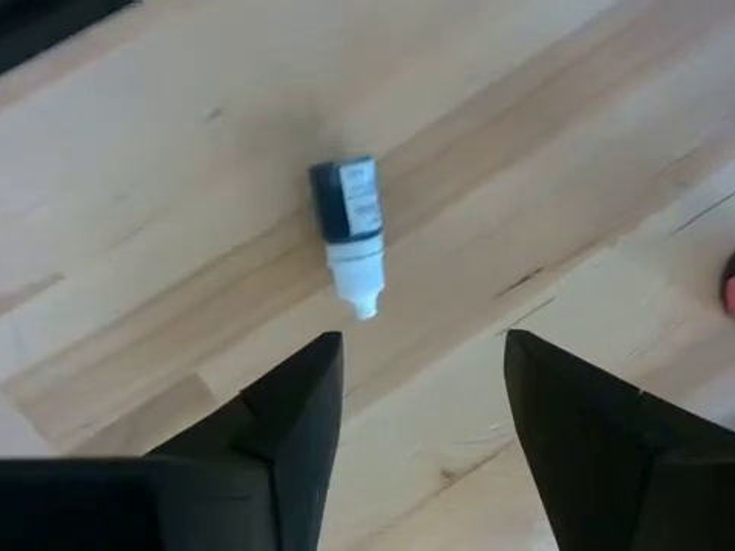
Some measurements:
Question: Distance from the jaw tips to the small white-capped bottle at [345, 178] along the approach axis?
[A] 0.027 m
[B] 0.017 m
[C] 0.044 m
[D] 0.070 m
Answer: C

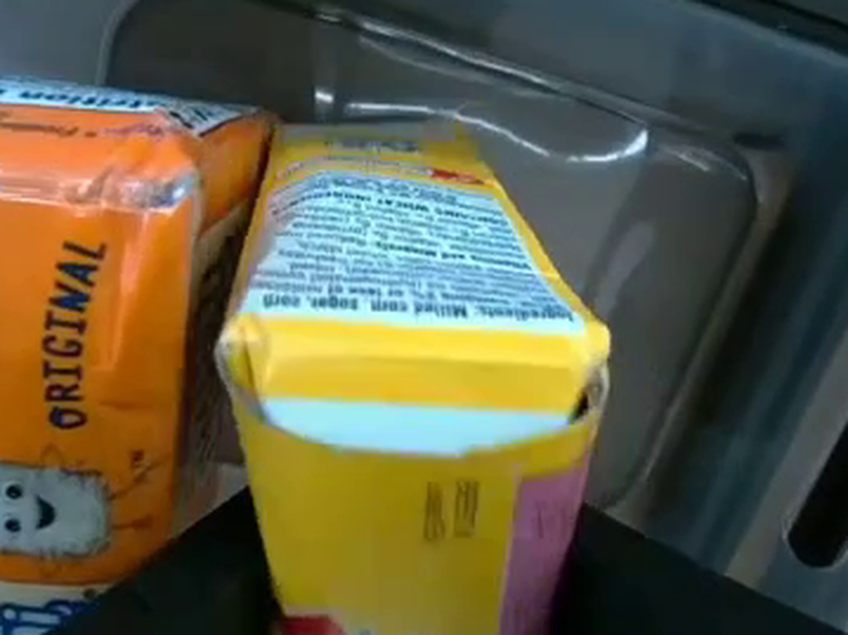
Question: Distance from the jaw tips to the grey bin at [818, 227] along the approach axis?
[A] 0.163 m
[B] 0.108 m
Answer: B

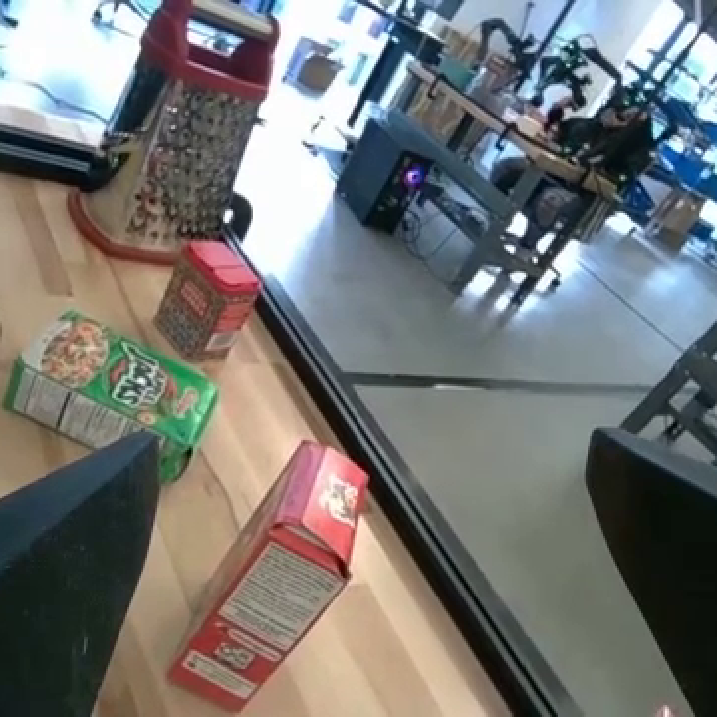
Question: Distance from the jaw tips to the red carton at [281, 576] along the approach axis?
[A] 0.229 m
[B] 0.082 m
[C] 0.137 m
Answer: C

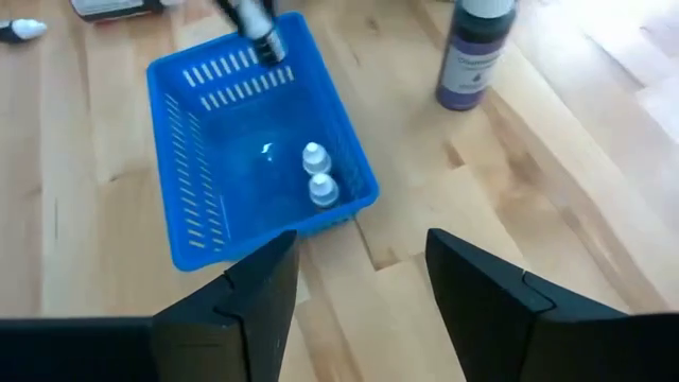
Question: Distance from the jaw tips to the basket at [239, 111] along the approach axis?
[A] 0.048 m
[B] 0.095 m
[C] 0.365 m
[D] 0.186 m
Answer: D

